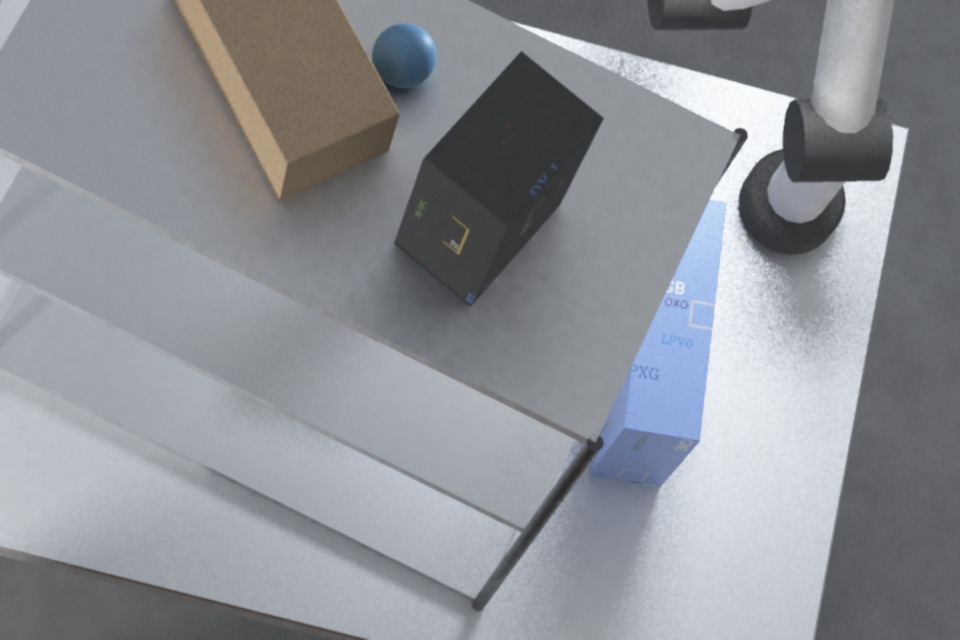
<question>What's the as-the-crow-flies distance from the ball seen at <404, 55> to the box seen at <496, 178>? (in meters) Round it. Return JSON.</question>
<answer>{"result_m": 0.2}</answer>
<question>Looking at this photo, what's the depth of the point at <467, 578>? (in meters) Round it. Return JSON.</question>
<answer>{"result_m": 2.2}</answer>
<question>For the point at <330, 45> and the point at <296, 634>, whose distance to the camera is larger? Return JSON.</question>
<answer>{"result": "point at <296, 634>"}</answer>
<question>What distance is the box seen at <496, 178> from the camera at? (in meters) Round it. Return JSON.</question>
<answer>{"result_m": 1.6}</answer>
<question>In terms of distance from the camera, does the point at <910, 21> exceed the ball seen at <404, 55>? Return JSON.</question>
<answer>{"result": true}</answer>
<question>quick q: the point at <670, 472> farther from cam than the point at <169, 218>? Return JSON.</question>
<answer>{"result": true}</answer>
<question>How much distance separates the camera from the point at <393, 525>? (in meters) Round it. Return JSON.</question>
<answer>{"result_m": 2.2}</answer>
